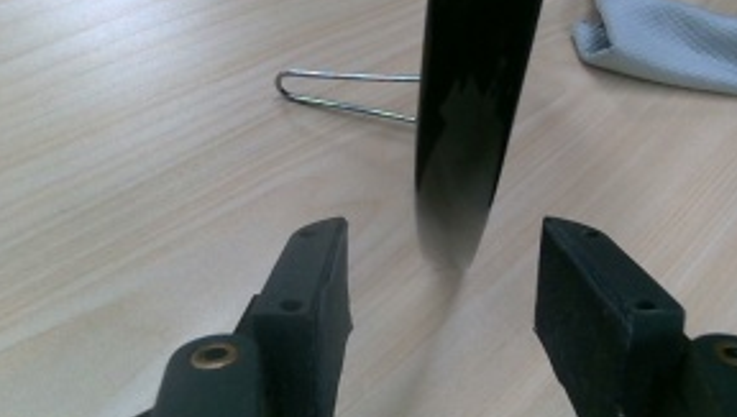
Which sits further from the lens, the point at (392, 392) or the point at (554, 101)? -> point at (554, 101)
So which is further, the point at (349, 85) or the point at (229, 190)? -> point at (349, 85)
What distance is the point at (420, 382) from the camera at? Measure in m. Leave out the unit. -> 0.165
